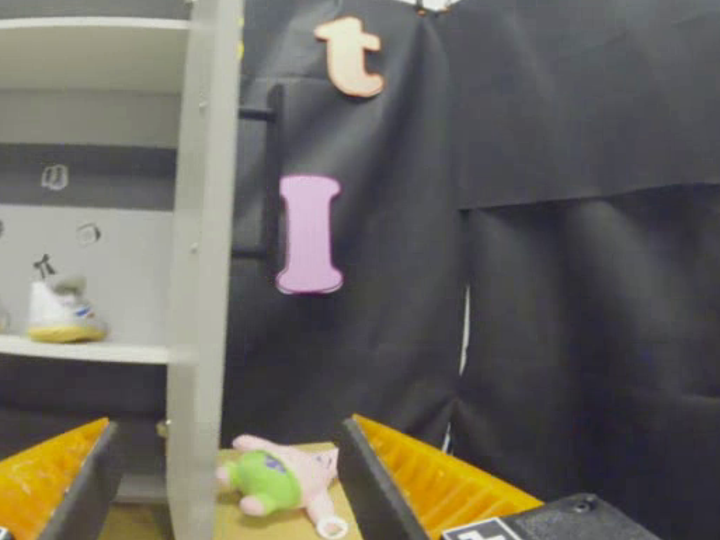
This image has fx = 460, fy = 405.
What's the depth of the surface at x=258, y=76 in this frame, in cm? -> approx. 97.5 cm
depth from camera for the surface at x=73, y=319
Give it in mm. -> approx. 427 mm
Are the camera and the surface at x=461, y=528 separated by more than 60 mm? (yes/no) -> yes
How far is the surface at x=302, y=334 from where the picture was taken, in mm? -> approx. 1030 mm
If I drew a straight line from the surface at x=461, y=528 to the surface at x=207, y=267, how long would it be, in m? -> approx. 0.185 m
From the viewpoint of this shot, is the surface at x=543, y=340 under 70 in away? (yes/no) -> yes
